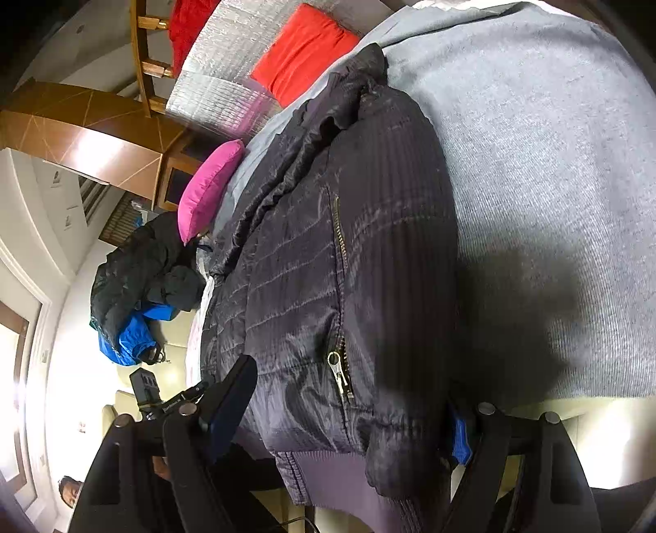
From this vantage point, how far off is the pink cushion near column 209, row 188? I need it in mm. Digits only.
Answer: 726
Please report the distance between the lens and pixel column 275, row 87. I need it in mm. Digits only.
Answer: 729
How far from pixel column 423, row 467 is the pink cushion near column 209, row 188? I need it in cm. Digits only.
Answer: 88.6
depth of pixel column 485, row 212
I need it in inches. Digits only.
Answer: 4.6
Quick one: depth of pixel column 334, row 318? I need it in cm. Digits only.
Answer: 15.1
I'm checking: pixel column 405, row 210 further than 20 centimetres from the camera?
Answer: No
